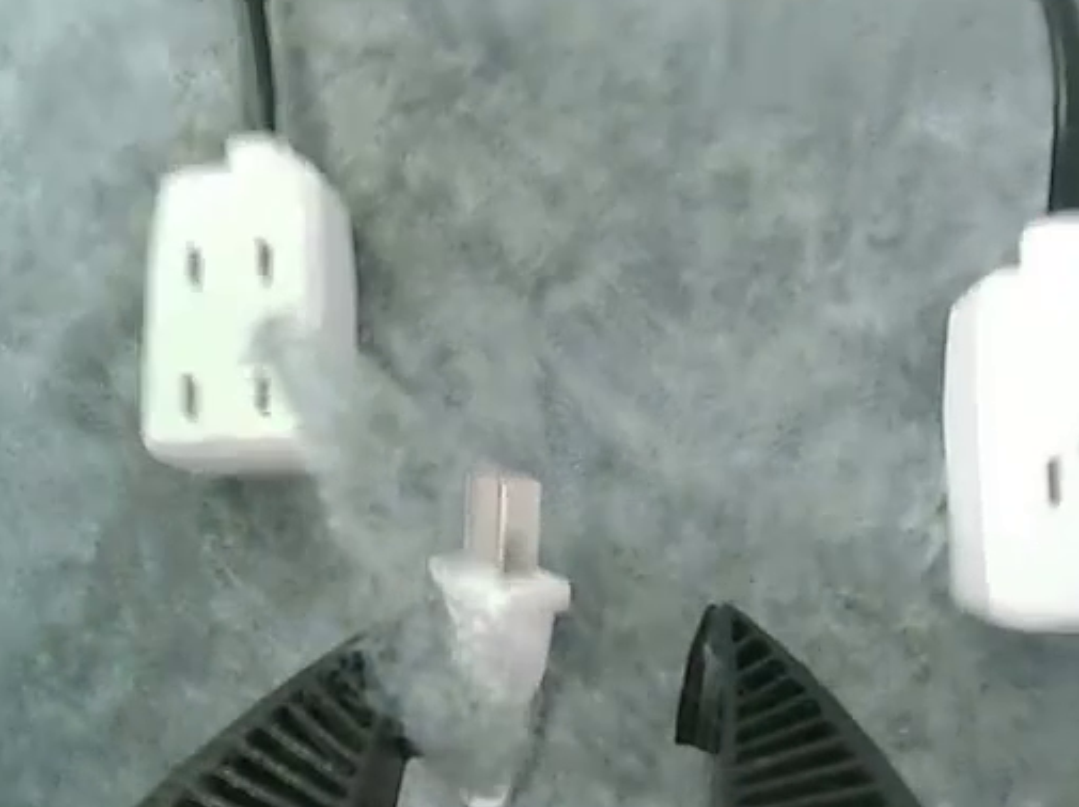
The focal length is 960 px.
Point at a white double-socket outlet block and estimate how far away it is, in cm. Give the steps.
Pixel: (242, 321)
Opposite edges: (240, 473), (262, 136)
Size in pixels = sqrt((262 - 240)^2 + (473 - 136)^2) = 338 px
Physical size ≈ 5.8 cm
Depth = focal length * physical size / size in pixels = 960 * 5.8 / 338 = 16.5 cm
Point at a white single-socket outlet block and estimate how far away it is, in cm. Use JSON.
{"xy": [1073, 449], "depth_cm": 12.6}
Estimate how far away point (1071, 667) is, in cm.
14.2
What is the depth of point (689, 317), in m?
0.159
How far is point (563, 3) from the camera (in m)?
0.173
